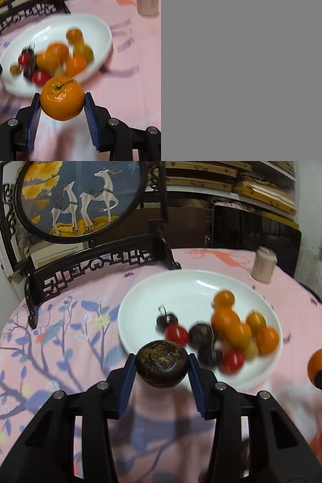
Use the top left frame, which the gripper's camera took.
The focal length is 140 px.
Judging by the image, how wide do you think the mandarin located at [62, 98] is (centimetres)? 3.7
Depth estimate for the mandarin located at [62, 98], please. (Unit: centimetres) 10.1
